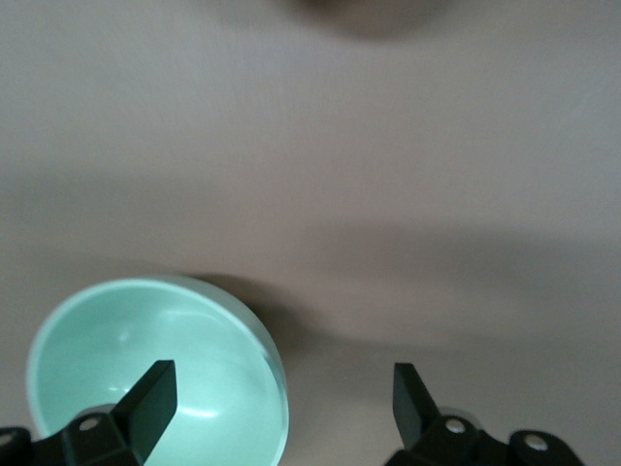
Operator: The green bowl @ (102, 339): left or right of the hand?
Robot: Left
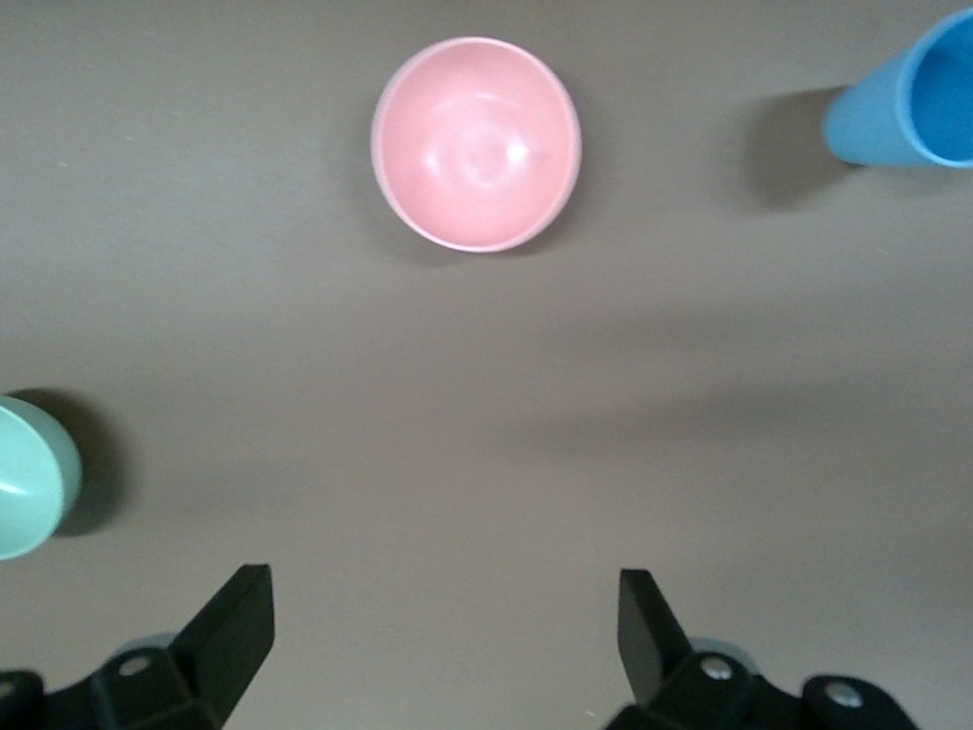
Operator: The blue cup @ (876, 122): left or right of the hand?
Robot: Right
